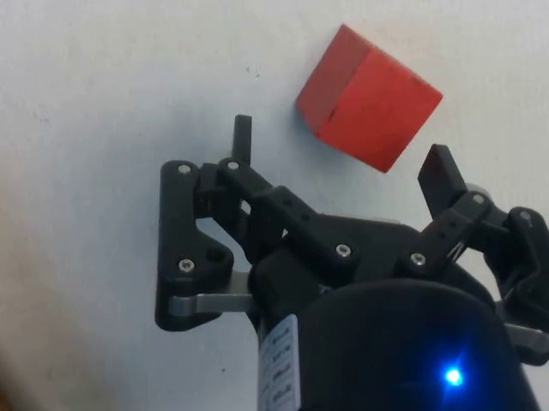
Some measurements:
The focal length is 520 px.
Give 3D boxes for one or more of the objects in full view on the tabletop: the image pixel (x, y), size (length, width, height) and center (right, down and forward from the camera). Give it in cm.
- red cube: [358, 100]; [4.9, 4.6, 5.7]; [4.6, -5.8, 27.8] cm

